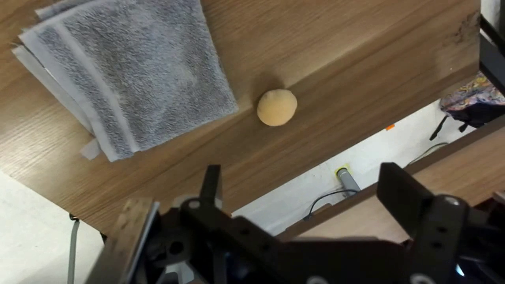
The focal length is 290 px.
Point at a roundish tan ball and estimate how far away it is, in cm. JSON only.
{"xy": [277, 107], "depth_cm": 35.6}
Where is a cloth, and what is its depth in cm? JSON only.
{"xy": [150, 75], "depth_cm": 30.5}
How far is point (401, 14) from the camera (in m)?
0.35
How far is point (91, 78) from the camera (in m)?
0.29
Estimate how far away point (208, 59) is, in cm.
30.8
